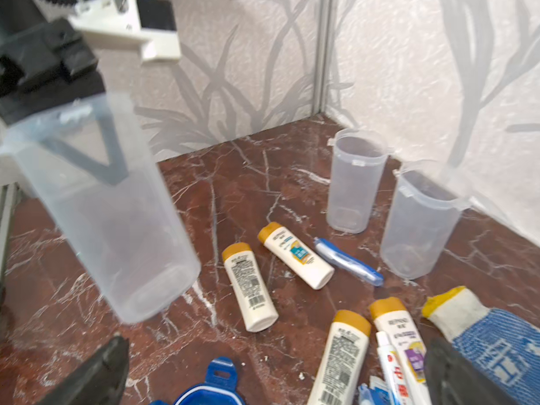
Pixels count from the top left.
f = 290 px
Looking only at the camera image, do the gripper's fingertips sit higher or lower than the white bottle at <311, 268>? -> lower
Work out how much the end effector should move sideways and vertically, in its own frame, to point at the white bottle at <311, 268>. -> right: 48 mm and down: 187 mm
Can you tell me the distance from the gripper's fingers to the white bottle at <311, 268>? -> roughly 312 mm
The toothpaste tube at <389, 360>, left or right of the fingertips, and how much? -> right: 119 mm
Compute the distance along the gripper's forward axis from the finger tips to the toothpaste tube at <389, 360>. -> roughly 134 mm
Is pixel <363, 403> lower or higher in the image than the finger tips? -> lower
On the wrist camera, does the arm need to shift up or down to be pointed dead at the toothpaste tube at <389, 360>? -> down
